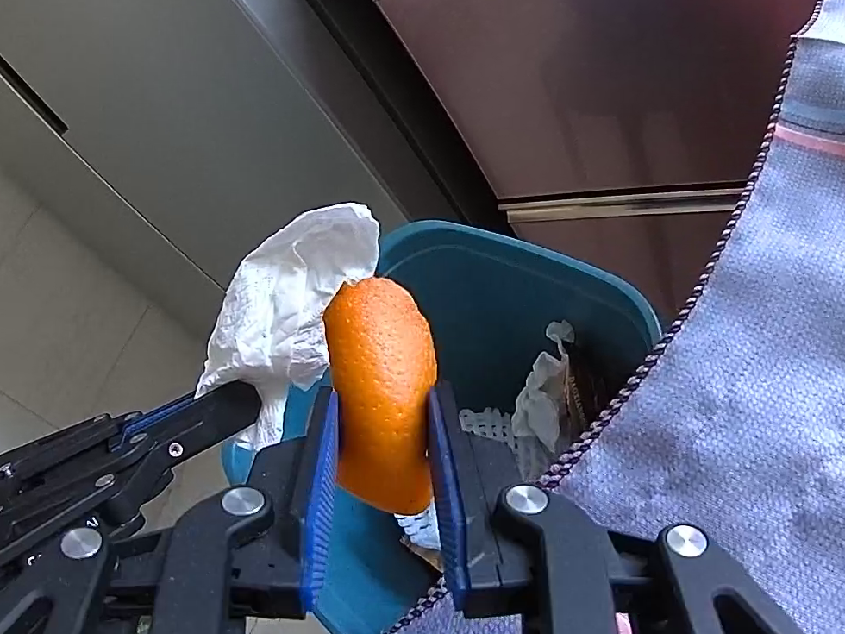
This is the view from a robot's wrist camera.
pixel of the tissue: x=290, y=314
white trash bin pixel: not found
